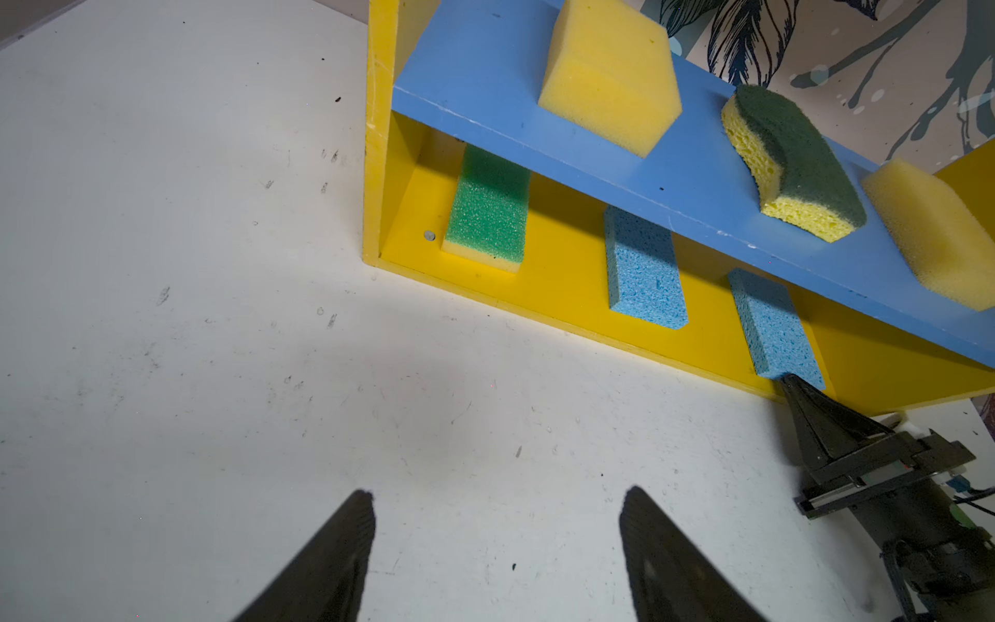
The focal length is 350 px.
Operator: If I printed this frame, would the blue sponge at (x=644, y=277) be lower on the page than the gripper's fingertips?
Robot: no
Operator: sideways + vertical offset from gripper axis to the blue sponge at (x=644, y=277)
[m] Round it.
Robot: 0.15 to the right, 0.04 down
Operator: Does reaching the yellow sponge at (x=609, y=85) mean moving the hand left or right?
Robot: right
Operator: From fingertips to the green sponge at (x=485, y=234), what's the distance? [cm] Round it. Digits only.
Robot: 22
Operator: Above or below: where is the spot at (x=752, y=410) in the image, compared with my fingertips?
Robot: above
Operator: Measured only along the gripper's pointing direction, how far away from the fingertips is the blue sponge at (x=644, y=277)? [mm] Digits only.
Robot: 248
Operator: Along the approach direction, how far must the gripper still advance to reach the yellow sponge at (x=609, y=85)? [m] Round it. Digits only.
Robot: 0.14
